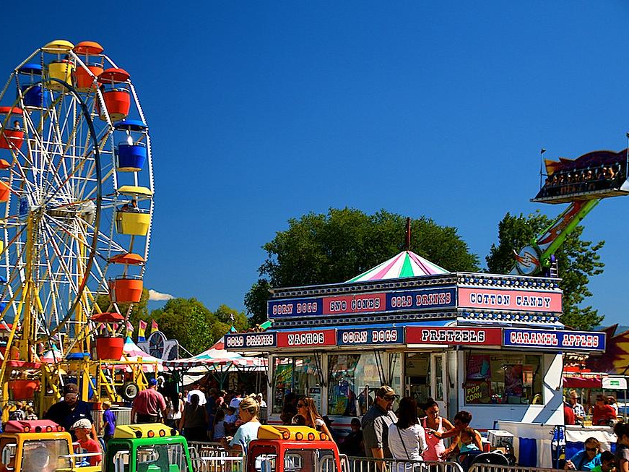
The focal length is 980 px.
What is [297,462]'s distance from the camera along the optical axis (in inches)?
362

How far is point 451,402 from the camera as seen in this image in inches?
708

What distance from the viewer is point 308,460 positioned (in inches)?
358

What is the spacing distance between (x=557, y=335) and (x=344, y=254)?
45858 millimetres

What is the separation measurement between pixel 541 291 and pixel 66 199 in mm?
16722

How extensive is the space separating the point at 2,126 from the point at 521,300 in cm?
1889

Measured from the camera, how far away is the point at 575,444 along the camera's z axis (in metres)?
13.8

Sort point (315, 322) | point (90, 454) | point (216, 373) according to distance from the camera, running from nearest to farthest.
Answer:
1. point (90, 454)
2. point (315, 322)
3. point (216, 373)

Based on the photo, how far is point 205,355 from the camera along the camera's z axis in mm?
34948

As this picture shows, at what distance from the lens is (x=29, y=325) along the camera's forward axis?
31123mm

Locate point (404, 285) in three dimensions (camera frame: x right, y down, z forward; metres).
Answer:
(1.84, 1.01, 20.00)

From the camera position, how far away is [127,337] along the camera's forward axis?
1606 inches

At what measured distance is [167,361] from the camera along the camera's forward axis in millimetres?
35583

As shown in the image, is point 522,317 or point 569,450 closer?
point 569,450

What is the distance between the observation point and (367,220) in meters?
65.8

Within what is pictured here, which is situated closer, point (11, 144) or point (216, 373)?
point (11, 144)

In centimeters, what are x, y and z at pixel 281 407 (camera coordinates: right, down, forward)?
(-70, 362, 2073)

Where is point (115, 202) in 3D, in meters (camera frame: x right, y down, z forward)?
(-6.07, -1.01, 29.81)

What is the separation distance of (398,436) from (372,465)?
826mm

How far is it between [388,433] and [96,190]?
20993mm

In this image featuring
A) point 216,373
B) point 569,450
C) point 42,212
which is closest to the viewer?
point 569,450

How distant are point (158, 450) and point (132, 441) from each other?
11.9 inches

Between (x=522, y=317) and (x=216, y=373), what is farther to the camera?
(x=216, y=373)
